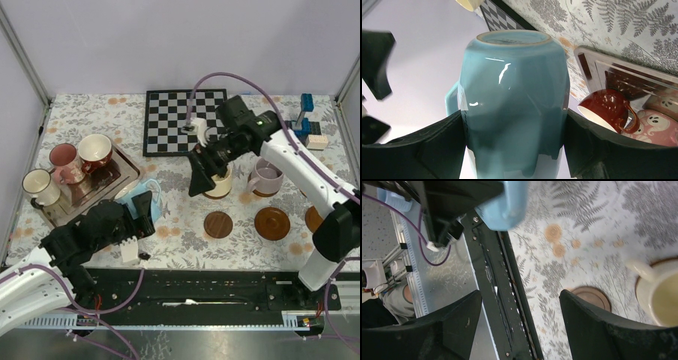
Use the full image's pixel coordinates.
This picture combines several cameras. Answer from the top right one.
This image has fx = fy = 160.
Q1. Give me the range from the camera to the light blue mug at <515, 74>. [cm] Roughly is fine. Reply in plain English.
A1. Looking through the camera, the light blue mug at <515, 74> is about 8 cm away.

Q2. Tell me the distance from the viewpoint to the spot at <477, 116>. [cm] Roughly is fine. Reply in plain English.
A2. The z-distance from the camera to the spot at <477, 116> is 9 cm.

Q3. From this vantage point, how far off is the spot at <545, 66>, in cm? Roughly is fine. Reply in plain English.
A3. The distance from the camera to the spot at <545, 66> is 8 cm.

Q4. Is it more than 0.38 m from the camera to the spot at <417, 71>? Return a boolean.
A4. true

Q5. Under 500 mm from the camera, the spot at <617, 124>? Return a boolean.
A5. true

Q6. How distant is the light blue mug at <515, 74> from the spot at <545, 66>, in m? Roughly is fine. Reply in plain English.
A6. The distance of the spot at <545, 66> from the light blue mug at <515, 74> is about 0.02 m.

